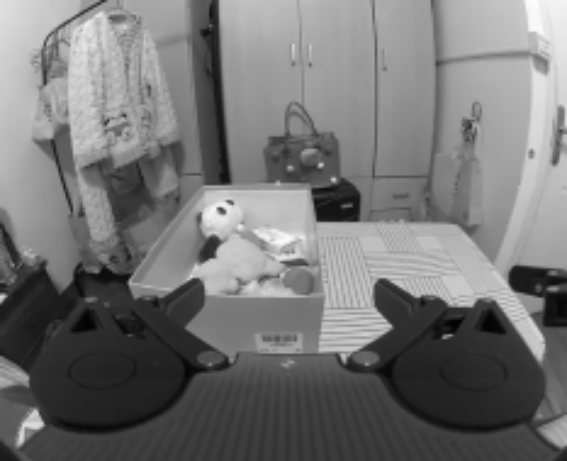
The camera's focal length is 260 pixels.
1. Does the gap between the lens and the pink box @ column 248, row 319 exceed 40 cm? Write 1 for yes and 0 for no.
0
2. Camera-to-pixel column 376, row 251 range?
Roughly 47.2 cm
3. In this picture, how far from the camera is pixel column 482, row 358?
Roughly 4.5 cm
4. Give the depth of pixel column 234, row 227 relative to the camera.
Roughly 45.1 cm
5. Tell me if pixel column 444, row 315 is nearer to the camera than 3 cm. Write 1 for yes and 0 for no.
0
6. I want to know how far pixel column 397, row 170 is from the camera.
Roughly 127.3 cm
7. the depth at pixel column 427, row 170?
Roughly 128.4 cm
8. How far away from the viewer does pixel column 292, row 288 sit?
Roughly 35.6 cm
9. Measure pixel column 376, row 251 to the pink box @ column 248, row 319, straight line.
Roughly 31.0 cm
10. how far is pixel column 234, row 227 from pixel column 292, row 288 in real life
Roughly 15.9 cm
